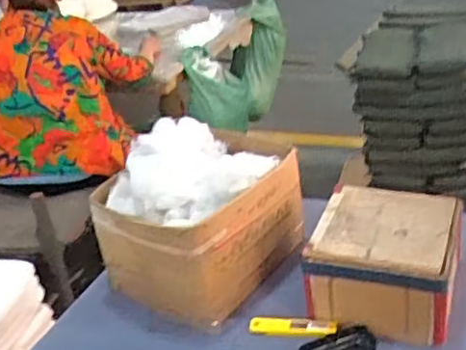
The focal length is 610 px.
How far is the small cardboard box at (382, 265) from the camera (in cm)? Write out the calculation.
Edges: (302, 265), (458, 265)
Actual size ≈ 25.0 cm
Size in the image = 458 - 302 = 156 px
Depth = focal length * actual size / size in the image = 610 * 25.0 / 156 = 97.8 cm
